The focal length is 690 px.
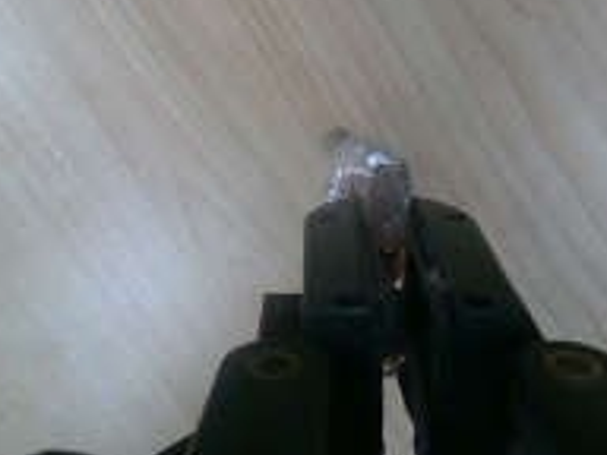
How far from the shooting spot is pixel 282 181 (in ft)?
0.773

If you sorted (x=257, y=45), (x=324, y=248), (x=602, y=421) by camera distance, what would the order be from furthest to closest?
(x=257, y=45), (x=324, y=248), (x=602, y=421)

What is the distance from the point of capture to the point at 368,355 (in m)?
0.080

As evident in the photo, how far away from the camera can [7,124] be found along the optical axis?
0.759ft

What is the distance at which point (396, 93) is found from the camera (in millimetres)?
233

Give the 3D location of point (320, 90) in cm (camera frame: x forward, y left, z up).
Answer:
(23.2, -0.6, 4.6)

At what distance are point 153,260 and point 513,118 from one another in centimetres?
13.3

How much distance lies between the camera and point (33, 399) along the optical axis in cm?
24.3

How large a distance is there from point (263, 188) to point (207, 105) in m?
0.034

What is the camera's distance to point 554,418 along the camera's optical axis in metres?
0.064

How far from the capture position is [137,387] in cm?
24.3

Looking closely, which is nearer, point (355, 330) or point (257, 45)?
point (355, 330)

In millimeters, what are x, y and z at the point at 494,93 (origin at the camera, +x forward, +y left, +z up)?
(234, -65, 46)

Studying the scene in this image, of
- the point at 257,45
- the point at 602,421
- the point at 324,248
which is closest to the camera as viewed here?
the point at 602,421

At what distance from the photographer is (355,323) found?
0.080 m

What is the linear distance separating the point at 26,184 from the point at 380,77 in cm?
12.5

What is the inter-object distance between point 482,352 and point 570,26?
188 mm

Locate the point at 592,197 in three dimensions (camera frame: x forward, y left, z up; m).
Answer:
(0.239, -0.101, 0.011)

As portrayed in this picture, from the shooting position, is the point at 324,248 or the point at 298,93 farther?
the point at 298,93

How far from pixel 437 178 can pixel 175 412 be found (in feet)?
0.406

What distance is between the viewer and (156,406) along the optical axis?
0.244 m

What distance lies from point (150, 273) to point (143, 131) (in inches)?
1.92

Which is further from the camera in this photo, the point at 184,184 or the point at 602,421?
the point at 184,184
